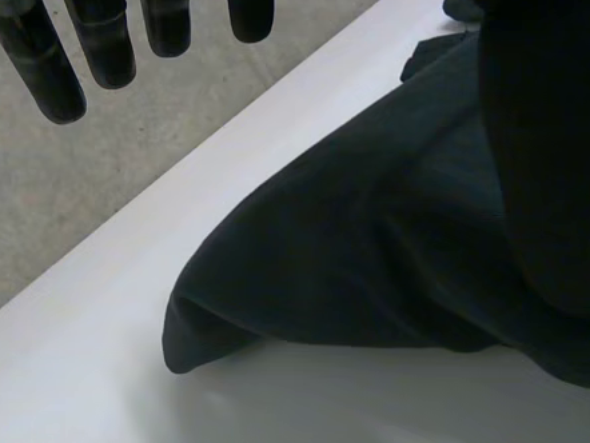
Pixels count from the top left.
At what distance from the camera does the point at x=160, y=208 appear?
=> 448 mm.
I'm checking: the point at x=104, y=176 further than 1000 mm from the camera?
=> No.
Along the viewing direction, how far away is the point at x=227, y=126?
=> 566 mm.
depth check: the point at x=75, y=204 vs the point at x=275, y=156, which is farther
=> The point at x=75, y=204.
The point at x=131, y=156 — depth?
=> 533 mm.
In this picture, how far from the camera is the point at x=163, y=191?
=> 493 mm.
How far apart, point to point, are the point at x=131, y=156 and the point at x=160, y=208?
=> 114 mm.
